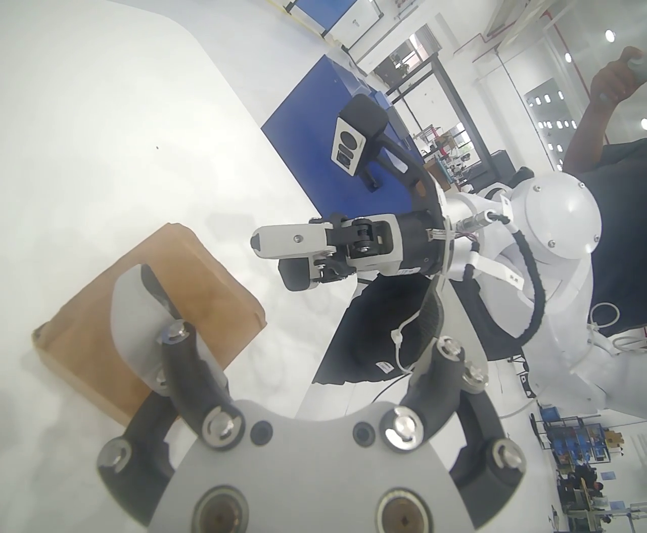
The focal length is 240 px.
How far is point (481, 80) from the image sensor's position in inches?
204.74

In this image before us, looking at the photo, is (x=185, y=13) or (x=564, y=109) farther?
(x=564, y=109)

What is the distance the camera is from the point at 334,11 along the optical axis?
3.70 m

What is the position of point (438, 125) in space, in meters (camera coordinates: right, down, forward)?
(2.569, -2.912, 4.880)

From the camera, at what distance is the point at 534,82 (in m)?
4.74

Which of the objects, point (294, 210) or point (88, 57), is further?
point (294, 210)

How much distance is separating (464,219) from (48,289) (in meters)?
0.32

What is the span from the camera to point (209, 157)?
0.33m

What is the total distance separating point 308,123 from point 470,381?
0.55m

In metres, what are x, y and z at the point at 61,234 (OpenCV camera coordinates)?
(-0.203, -0.025, 0.181)

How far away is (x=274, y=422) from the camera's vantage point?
0.201 feet

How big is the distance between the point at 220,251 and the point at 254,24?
3.31 meters

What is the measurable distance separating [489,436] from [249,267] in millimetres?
282

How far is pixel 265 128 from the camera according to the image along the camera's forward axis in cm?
56.0

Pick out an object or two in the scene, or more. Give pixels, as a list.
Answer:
- carton (213, 281)

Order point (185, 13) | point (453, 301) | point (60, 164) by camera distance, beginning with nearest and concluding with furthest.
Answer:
point (453, 301) < point (60, 164) < point (185, 13)

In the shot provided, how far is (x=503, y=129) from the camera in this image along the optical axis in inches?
206.95

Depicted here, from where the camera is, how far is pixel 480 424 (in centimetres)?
6.7
